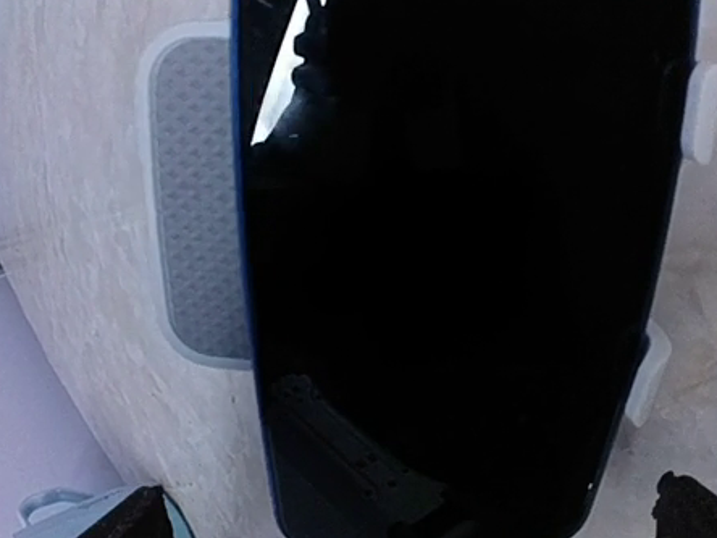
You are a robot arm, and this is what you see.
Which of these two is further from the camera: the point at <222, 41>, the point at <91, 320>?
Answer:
The more distant is the point at <91, 320>.
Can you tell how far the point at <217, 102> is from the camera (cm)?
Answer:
It's about 8.8 cm away.
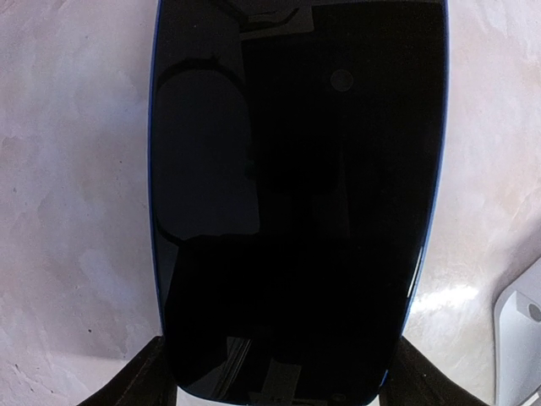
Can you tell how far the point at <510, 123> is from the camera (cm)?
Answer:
It's about 8.7 cm away.
